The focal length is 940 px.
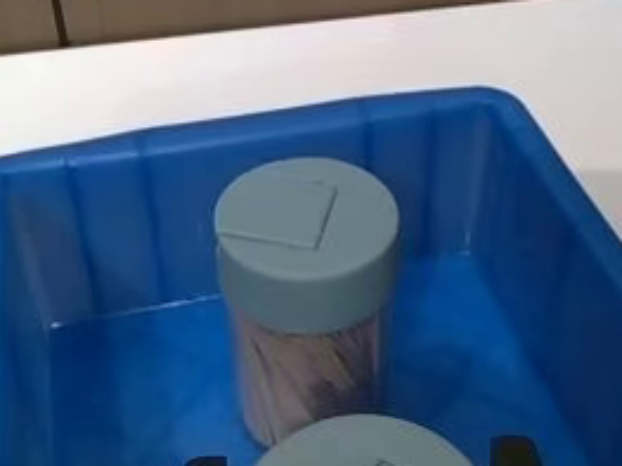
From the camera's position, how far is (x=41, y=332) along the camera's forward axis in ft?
1.08

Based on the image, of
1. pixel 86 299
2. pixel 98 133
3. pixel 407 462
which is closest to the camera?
pixel 407 462

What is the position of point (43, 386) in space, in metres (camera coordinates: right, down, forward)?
(-0.086, 0.049, 0.305)

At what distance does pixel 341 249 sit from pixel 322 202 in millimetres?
18

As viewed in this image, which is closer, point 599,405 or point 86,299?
point 599,405

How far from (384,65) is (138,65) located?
127 mm

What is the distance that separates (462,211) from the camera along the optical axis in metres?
0.35

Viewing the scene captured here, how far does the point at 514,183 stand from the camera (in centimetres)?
31.2

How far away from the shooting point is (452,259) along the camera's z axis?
0.36 meters

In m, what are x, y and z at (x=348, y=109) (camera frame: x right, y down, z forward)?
(0.013, -0.042, 0.315)

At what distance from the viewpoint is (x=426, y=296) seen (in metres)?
0.35

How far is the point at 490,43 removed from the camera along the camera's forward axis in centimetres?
49.3

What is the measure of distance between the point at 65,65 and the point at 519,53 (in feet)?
0.78

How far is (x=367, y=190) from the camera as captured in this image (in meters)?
0.26

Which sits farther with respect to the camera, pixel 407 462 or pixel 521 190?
pixel 521 190

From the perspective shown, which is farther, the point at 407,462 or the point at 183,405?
the point at 183,405

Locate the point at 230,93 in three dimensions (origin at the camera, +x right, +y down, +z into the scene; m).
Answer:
(-0.040, -0.069, 0.458)

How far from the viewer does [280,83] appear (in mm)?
464

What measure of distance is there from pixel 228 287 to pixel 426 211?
0.12 metres

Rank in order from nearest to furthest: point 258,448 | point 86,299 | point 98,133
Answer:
point 258,448 < point 86,299 < point 98,133

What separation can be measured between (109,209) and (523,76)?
0.24m

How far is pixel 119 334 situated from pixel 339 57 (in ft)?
0.69

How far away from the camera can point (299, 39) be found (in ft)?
1.63
